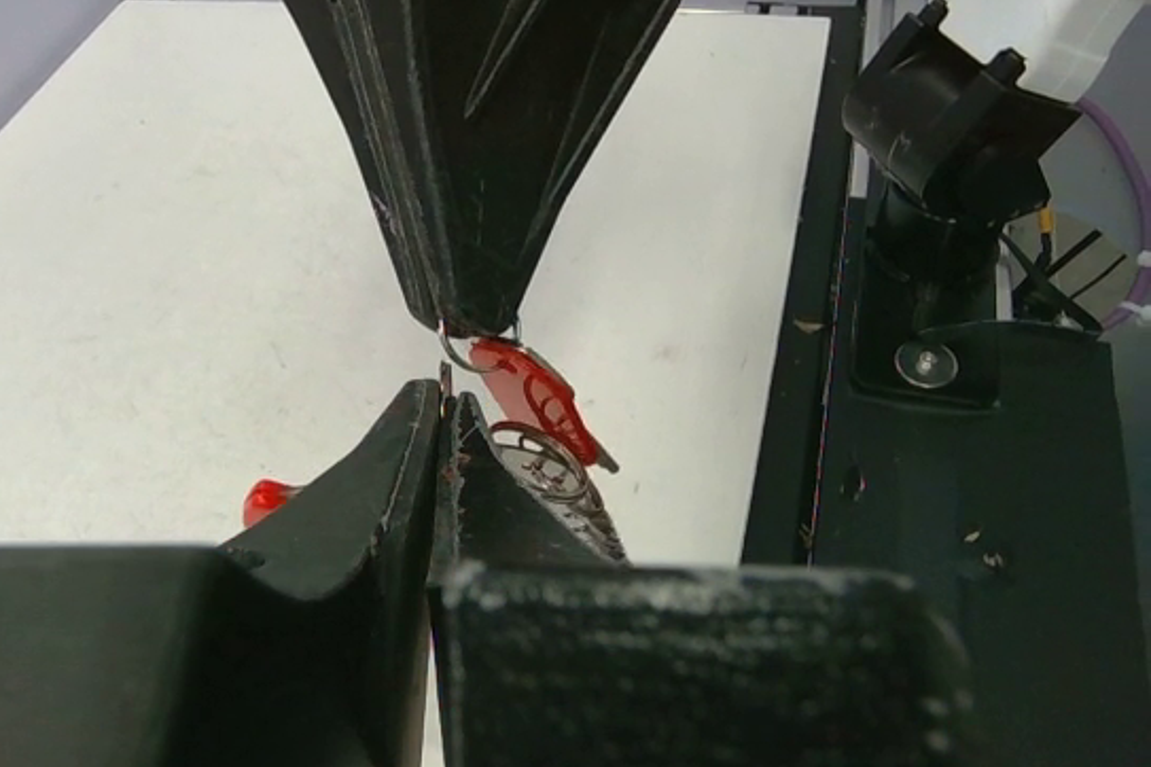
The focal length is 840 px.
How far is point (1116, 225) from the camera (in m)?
0.477
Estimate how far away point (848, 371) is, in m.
0.453
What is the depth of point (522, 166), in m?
0.149
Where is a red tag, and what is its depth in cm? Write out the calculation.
Location: (537, 397)
Edges: (527, 423), (566, 384)
Apparent size = √((566 − 527)² + (423 − 384)²) = 55 px
Real size ≈ 1.0 cm
Distance from the camera = focal length × real size ÷ apparent size = 840 × 1.0 ÷ 55 = 15.3 cm
